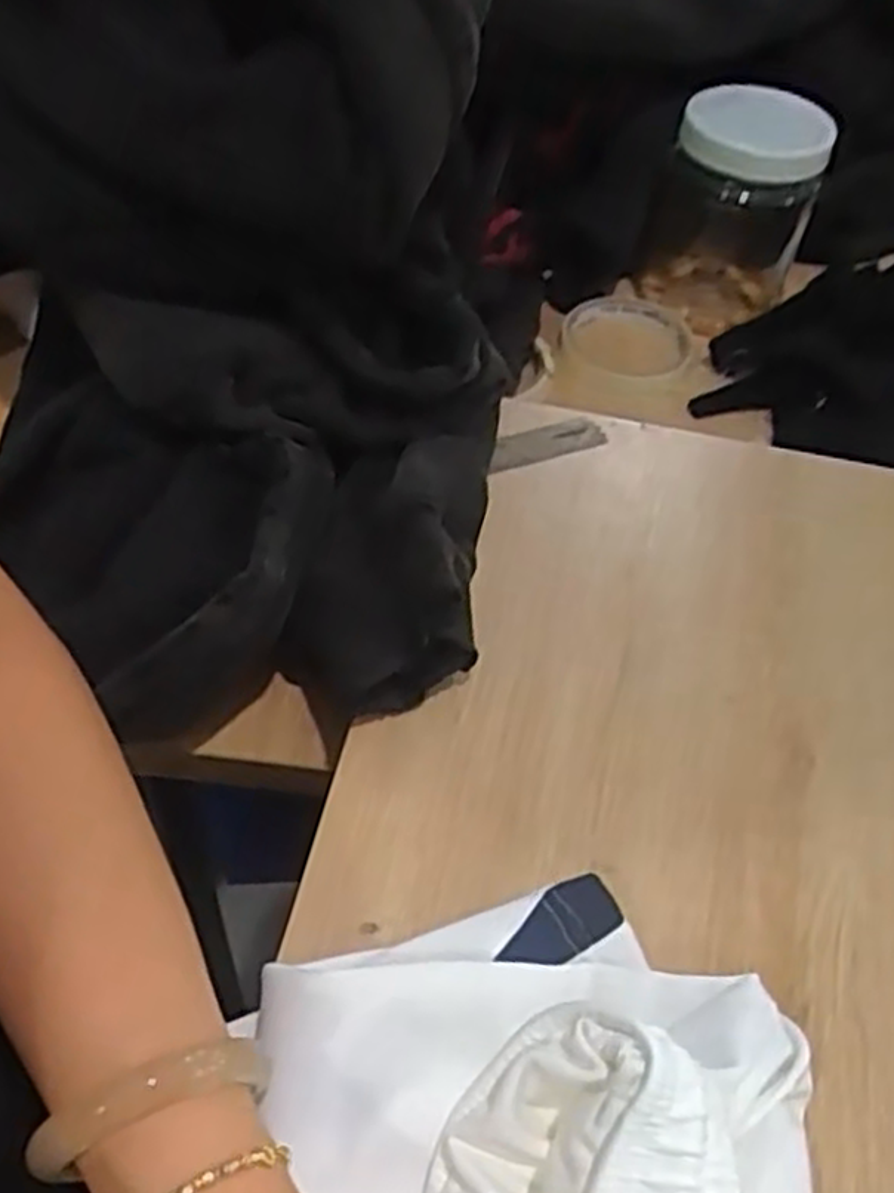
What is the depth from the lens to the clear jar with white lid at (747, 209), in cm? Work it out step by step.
Opposite edges: (783, 90), (695, 332)
Actual span parallel to the image plane ≈ 16.8 cm
Span in the image = sqrt((783 - 695)^2 + (332 - 90)^2) = 258 px
Focal length ≈ 1040 px
Depth = focal length * actual span / span in the image = 1040 * 16.8 / 258 = 67.7 cm
